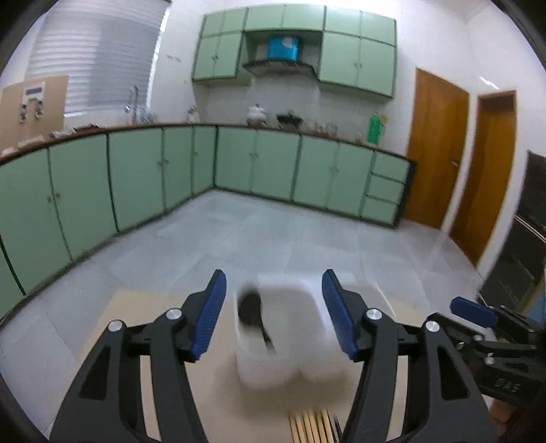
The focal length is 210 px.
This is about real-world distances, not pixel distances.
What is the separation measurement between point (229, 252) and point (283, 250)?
35.5 cm

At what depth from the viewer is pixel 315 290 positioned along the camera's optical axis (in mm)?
186

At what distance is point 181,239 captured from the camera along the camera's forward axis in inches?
52.77

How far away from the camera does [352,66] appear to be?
1524 millimetres

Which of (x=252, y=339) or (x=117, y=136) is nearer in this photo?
(x=252, y=339)

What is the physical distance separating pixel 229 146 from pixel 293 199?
35.75 inches

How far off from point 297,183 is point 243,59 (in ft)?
5.355

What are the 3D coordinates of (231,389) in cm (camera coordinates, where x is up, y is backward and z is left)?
(-19.1, -18.1, 5.0)

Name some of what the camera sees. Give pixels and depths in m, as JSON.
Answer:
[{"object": "table", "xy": [143, 306], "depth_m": 0.261}]

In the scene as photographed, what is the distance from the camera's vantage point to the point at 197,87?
216.3cm

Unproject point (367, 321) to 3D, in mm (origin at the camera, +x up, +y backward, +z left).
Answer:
(-40, -72, -38)

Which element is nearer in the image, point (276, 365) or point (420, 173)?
point (276, 365)

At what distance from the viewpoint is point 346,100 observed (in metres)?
2.041

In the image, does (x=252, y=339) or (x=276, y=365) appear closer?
(x=252, y=339)

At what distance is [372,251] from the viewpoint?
60.07 inches

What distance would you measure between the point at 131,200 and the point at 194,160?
80.8cm

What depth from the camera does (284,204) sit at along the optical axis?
7.266 feet

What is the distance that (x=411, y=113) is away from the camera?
185.3 centimetres
